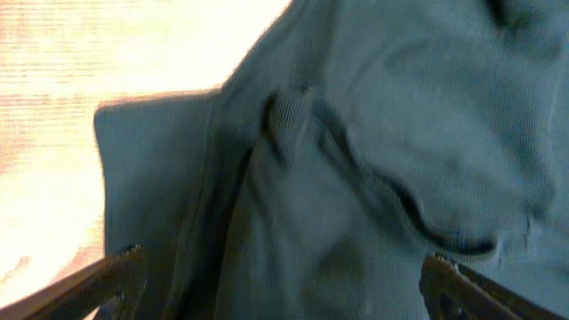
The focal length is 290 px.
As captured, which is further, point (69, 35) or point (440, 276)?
point (69, 35)

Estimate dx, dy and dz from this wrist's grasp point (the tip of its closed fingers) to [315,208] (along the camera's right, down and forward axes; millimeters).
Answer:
(19, -5, 80)

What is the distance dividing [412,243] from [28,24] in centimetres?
26.1

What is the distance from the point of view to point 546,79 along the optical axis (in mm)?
183

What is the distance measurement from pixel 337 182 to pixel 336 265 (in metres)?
0.05

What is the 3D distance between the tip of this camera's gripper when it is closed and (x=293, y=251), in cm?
8.0

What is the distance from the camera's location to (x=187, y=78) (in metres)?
0.17

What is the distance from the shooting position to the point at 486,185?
0.591 feet

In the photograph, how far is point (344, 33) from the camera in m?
0.18

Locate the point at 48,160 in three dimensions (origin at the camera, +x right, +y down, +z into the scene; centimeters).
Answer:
(-13.7, 0.0, 16.5)

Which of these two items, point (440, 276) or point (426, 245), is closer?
point (440, 276)

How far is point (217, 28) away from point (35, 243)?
6.42 inches

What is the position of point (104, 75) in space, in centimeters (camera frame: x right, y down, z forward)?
(-10.6, -5.0, 16.8)

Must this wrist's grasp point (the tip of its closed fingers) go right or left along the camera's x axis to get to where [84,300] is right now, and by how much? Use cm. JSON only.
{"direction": "left", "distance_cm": 4.7}

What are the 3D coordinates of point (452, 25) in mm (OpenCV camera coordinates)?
(106, -86, 182)

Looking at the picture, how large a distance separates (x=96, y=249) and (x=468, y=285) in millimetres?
182

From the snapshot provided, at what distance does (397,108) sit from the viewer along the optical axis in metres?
0.18

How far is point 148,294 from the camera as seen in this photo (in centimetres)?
16.6

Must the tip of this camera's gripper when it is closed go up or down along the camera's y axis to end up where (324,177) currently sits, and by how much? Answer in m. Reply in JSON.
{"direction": "up", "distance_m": 0.024}

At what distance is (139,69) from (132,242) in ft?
0.33

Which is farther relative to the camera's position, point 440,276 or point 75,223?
point 75,223

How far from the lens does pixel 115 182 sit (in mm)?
167

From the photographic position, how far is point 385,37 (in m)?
0.18

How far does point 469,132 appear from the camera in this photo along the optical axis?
18.1 centimetres

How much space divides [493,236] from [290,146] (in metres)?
0.14
